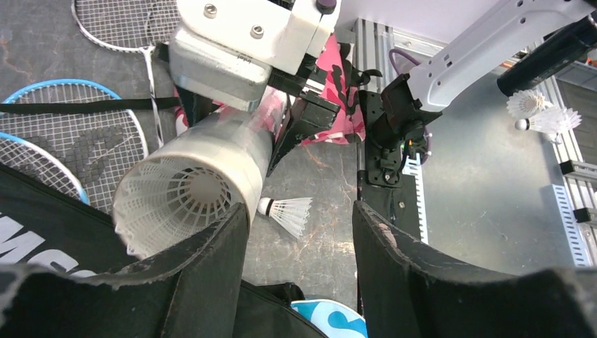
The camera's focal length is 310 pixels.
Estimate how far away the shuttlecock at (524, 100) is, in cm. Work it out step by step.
Real span: about 6.4 cm
Endpoints: (518, 91), (533, 114)
Apparent span = sqrt((533 - 518)^2 + (114 - 91)^2) = 27 px
Depth = focal length * real span / apparent span = 310 * 6.4 / 27 = 73.5 cm
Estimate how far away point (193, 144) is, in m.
0.151
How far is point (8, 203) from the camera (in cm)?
34.9
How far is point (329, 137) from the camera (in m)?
0.530
